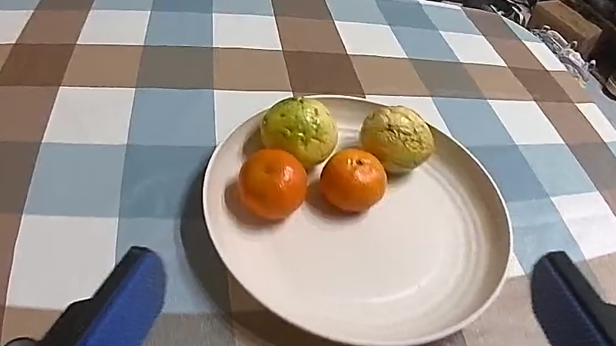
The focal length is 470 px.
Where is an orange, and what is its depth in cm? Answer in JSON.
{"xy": [352, 176], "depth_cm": 28.9}
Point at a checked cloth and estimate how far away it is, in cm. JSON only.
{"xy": [62, 135], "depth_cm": 29.7}
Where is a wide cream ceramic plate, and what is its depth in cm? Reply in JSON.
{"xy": [404, 274], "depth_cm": 27.9}
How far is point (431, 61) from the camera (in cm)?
49.3
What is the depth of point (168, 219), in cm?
27.2
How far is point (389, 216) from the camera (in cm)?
31.2
